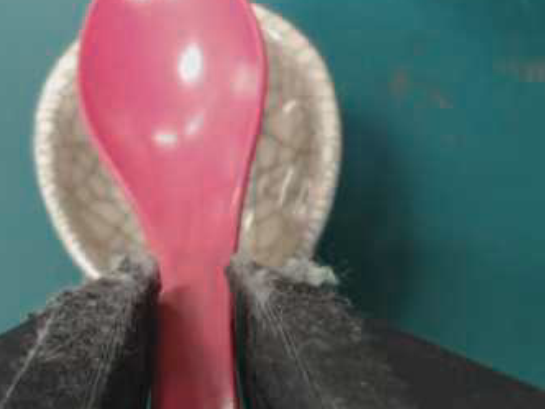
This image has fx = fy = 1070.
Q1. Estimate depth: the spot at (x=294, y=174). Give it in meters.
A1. The depth is 0.23 m.

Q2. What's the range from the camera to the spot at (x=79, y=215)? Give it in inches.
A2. It's 9 in away.

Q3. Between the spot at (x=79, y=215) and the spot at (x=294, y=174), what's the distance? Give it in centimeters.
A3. Close to 5 cm.

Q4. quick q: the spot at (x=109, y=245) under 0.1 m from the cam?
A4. nope

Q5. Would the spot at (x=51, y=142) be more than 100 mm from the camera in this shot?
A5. yep

